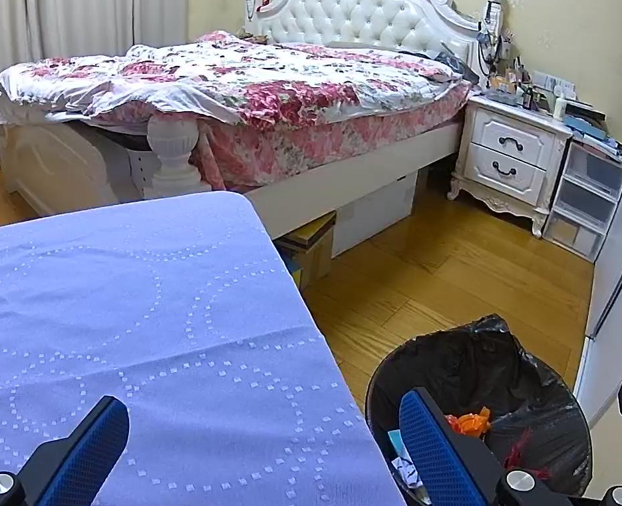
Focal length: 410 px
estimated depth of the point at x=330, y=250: 4.4 feet.
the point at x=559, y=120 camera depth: 5.6 feet.
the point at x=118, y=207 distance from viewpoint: 1.4 feet.
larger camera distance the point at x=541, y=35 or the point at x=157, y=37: The point at x=157, y=37.
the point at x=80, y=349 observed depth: 0.8 feet.
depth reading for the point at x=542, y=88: 6.1 feet.
